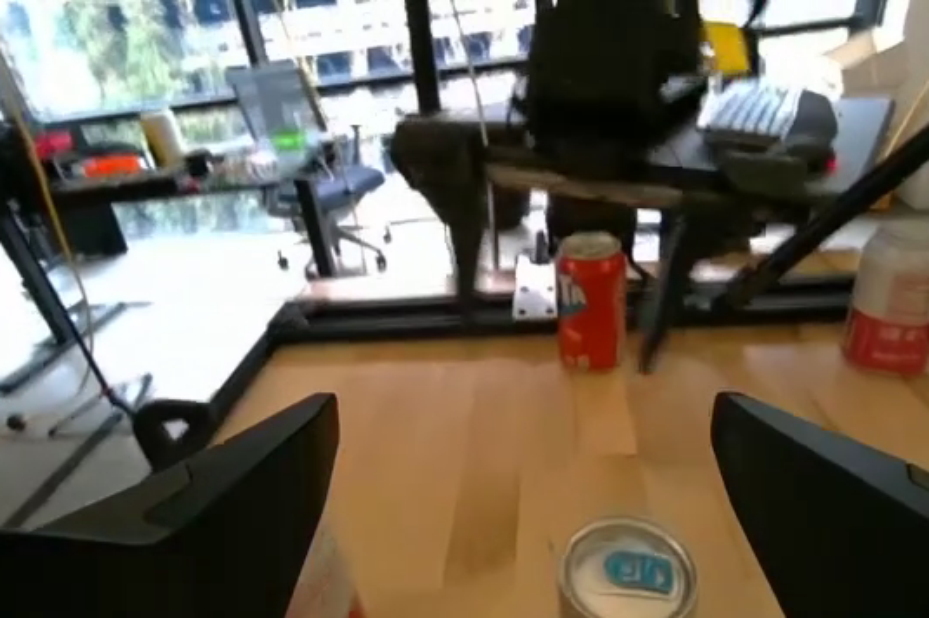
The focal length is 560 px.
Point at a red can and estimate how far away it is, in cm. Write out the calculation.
Position in the image: (589, 259)
Edges: (591, 233), (591, 368)
Size in the image = 368 - 233 = 135 px
Physical size: about 12.8 cm
Depth = focal length * physical size / size in the image = 560 * 12.8 / 135 = 53.1 cm
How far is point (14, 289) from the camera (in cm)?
322.7
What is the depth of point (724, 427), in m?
0.100
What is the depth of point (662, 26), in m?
0.196
